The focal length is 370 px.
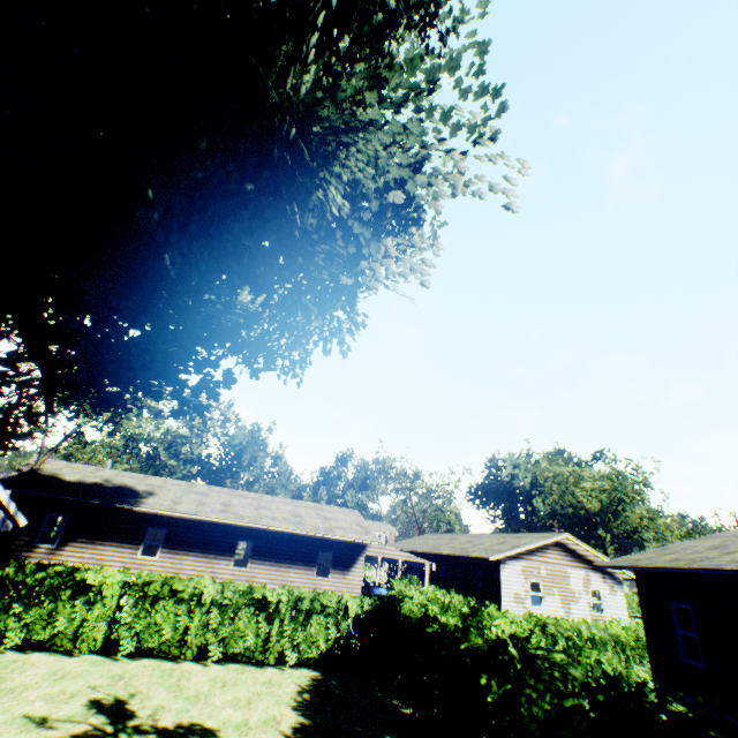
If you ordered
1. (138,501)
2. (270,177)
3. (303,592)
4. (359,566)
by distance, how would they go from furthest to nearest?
1. (359,566)
2. (138,501)
3. (303,592)
4. (270,177)

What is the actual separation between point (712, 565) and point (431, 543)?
28.4m

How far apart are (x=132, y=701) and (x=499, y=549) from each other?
73.5 feet

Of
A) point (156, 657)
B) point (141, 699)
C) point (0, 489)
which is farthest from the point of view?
point (156, 657)

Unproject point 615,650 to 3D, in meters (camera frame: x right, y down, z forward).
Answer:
(11.43, 13.08, 17.12)

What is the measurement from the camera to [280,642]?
12383 millimetres

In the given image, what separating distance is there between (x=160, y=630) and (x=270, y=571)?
1126 cm

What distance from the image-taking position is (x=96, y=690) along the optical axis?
895 cm

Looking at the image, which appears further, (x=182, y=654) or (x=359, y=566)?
(x=359, y=566)

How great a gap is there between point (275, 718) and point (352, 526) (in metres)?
17.0

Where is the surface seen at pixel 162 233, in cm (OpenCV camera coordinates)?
(-389, -255, 693)

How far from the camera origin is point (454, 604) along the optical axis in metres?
8.46

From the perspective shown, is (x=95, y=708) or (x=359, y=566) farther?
(x=359, y=566)

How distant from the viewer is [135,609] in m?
11.7

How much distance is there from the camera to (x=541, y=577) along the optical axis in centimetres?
2477

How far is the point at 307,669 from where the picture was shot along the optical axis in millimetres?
12531

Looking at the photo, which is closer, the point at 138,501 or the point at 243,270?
the point at 243,270

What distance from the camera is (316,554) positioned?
76.5 feet

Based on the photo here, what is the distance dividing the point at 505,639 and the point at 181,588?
11431 mm

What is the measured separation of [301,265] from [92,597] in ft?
39.2

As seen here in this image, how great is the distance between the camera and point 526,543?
2517 cm

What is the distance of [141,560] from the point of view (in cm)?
2042

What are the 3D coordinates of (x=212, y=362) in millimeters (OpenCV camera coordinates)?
(-6236, -253, 14727)
